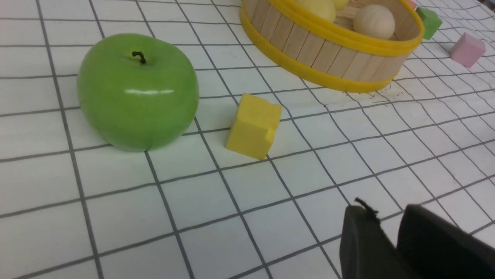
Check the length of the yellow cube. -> It measures roughly 4.7 cm.
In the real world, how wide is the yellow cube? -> About 3.3 cm, judging by the image.
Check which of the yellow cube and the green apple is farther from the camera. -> The yellow cube lies farther out.
